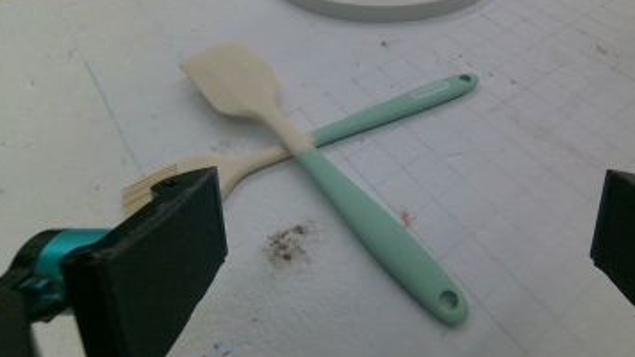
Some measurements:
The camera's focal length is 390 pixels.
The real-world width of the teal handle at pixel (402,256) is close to 18 mm.
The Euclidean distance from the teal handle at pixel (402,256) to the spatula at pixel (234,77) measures 139 mm.
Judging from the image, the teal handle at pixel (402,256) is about 106 mm long.
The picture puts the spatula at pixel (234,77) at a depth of 221 mm.
